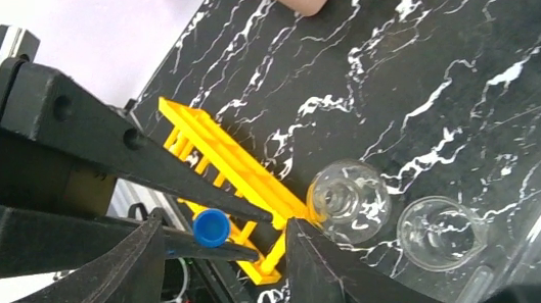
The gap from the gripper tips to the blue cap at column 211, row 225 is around 8 mm.
